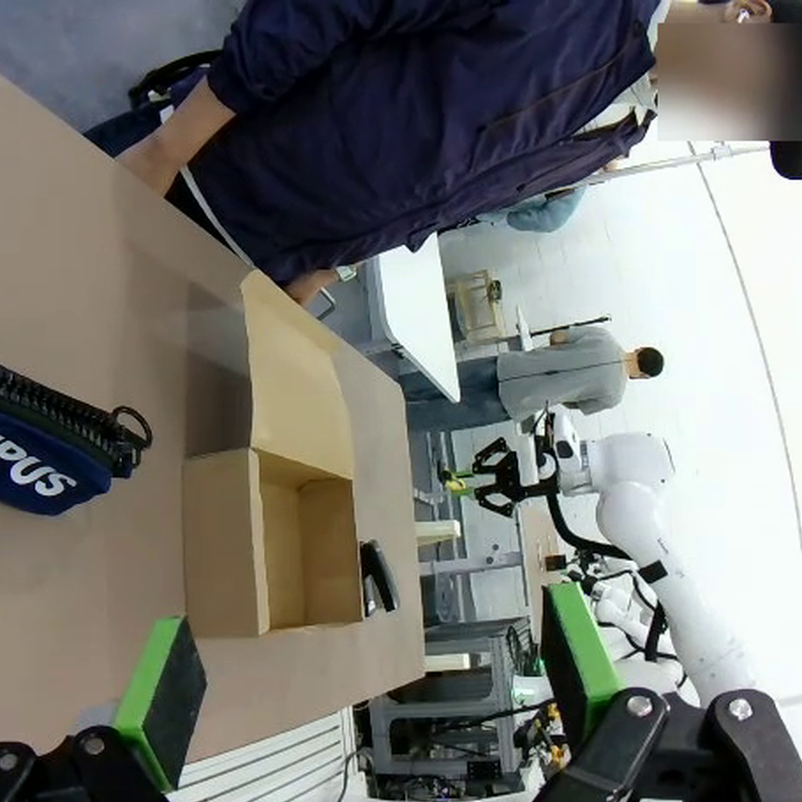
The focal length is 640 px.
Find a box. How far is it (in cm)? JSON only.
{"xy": [309, 577], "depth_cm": 81.7}
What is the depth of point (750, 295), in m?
3.724
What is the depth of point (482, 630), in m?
2.741
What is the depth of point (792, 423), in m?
3.427
